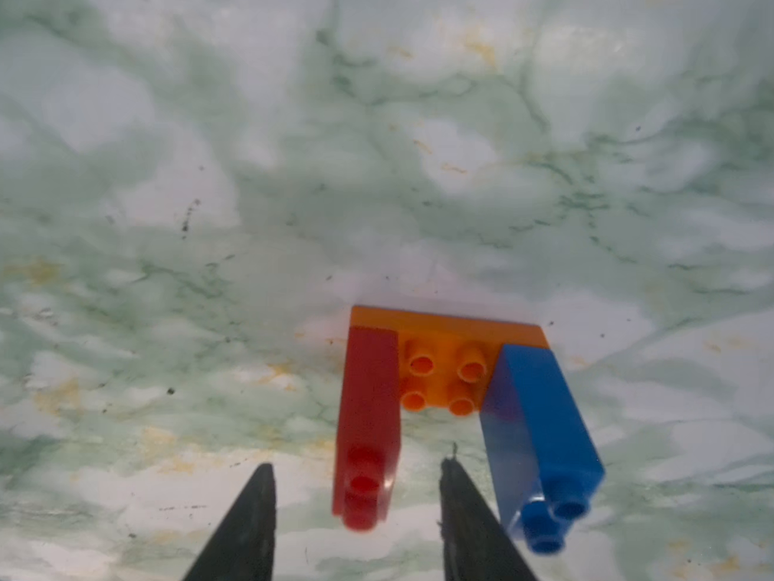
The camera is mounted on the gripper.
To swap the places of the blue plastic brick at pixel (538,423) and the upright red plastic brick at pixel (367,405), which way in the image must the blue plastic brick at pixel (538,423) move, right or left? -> Left.
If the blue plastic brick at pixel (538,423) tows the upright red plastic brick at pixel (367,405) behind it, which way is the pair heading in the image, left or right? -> Right.
